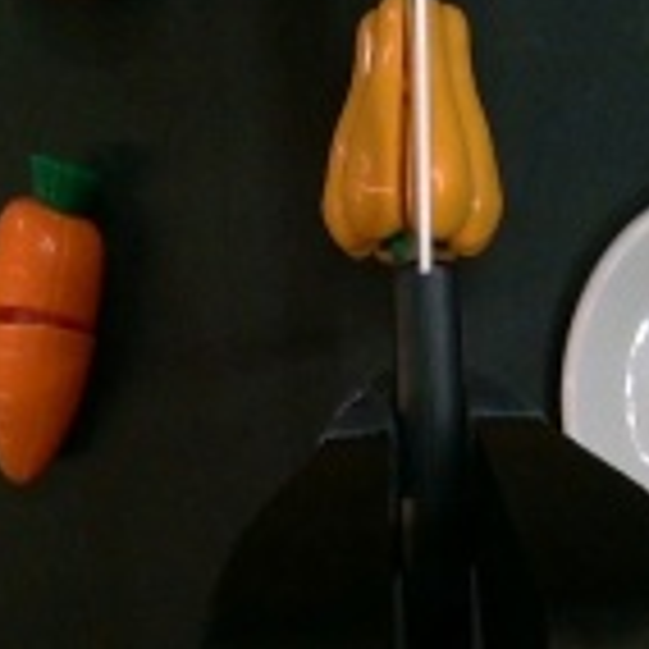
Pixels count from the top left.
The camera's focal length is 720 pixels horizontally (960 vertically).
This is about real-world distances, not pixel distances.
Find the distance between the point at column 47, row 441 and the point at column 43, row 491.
About 35 millimetres.

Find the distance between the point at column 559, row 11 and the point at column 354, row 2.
About 73 millimetres.

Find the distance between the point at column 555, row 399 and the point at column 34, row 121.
About 203 millimetres.

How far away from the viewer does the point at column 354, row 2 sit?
About 254 millimetres.

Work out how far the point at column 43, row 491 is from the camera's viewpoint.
About 275 millimetres.

